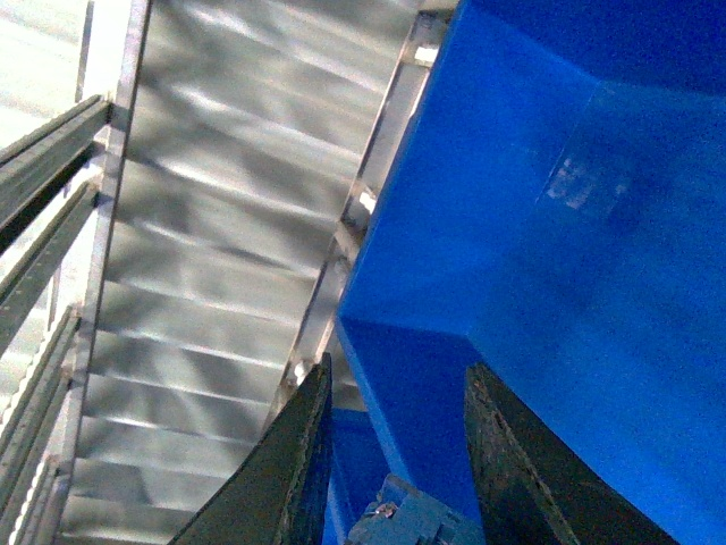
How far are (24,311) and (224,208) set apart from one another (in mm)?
516

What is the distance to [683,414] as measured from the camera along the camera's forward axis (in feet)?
1.056

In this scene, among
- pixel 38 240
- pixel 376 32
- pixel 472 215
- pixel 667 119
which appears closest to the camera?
pixel 667 119

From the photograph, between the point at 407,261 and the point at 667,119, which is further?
the point at 407,261

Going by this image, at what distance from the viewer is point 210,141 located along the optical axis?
97.7cm

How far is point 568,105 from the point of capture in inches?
18.02

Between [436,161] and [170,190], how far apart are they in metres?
0.740

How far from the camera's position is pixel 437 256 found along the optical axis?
19.79 inches

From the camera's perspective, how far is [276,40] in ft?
3.038

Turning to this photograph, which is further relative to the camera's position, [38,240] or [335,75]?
[335,75]

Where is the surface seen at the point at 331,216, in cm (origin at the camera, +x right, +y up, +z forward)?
(-7.5, 14.6, 109.2)

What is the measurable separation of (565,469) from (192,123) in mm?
1032

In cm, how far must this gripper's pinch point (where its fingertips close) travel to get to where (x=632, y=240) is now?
37.1

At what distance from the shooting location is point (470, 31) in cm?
40.6

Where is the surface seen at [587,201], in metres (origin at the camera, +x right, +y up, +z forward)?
(0.219, 0.074, 0.440)

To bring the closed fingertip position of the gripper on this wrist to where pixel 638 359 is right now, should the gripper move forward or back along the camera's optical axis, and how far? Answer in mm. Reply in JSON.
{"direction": "forward", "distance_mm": 260}

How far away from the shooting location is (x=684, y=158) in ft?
1.197

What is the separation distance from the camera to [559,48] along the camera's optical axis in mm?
408

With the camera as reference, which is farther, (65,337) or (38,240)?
(65,337)

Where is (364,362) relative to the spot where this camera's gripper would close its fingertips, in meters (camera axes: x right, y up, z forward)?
(-0.006, -0.060, 0.337)

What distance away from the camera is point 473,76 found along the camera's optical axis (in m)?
0.426

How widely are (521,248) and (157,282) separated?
879 millimetres

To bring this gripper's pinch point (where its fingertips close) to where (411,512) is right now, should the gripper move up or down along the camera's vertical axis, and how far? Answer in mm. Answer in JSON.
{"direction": "down", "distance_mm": 25}

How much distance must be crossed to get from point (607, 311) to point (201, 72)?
0.882m

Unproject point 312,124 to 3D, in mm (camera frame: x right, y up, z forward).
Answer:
(-112, 339, 1003)

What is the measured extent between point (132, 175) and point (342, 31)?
540 mm

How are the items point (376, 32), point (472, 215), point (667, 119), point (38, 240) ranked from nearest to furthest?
point (667, 119) < point (472, 215) < point (38, 240) < point (376, 32)
